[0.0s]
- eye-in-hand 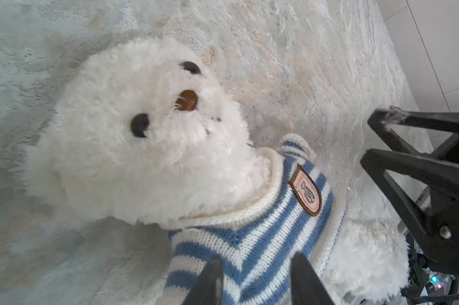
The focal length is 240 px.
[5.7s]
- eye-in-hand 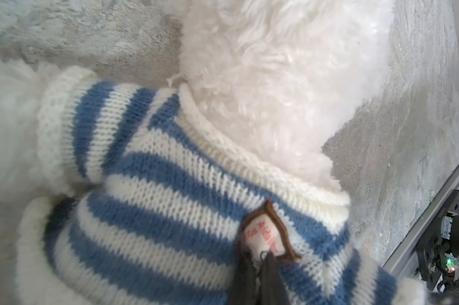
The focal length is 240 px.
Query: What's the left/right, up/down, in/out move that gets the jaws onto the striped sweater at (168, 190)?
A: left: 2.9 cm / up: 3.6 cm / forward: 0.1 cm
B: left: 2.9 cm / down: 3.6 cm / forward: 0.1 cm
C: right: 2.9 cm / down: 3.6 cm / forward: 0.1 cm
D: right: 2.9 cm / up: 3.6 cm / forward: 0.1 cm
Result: A: left: 2.9 cm / up: 3.6 cm / forward: 0.1 cm
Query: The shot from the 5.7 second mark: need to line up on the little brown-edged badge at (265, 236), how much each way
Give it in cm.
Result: right: 0.4 cm / up: 2.0 cm
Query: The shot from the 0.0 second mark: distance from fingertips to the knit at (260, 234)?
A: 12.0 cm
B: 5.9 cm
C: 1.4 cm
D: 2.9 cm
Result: B: 5.9 cm
